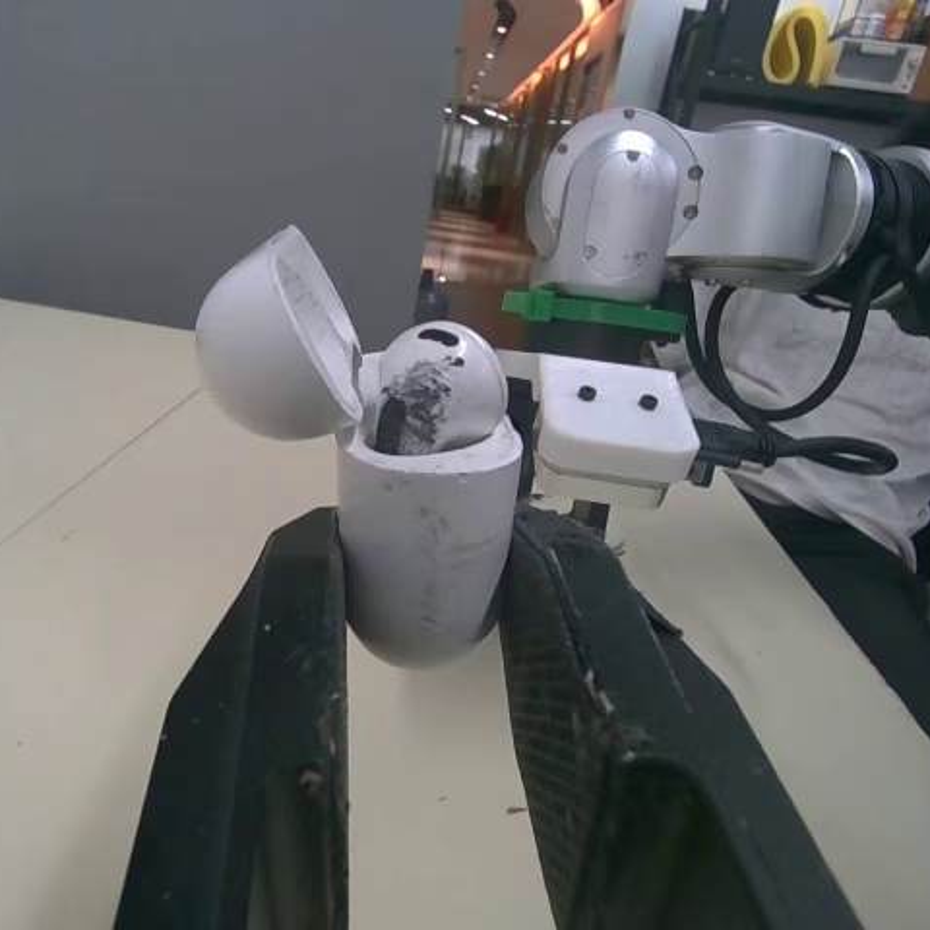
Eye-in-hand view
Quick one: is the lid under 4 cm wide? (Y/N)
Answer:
Y
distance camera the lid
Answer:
7.3 cm
